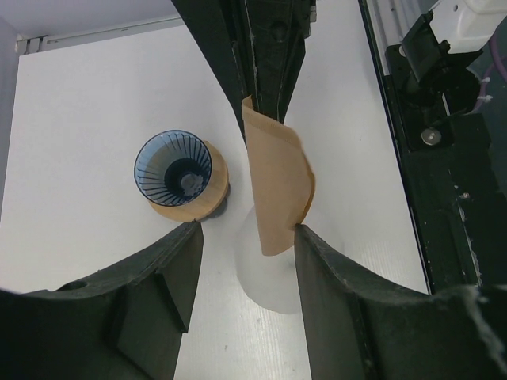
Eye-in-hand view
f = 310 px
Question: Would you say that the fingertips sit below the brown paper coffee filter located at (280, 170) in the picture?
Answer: Yes

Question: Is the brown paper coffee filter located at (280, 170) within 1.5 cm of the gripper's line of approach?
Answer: No

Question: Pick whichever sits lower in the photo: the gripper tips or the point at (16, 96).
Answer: The gripper tips

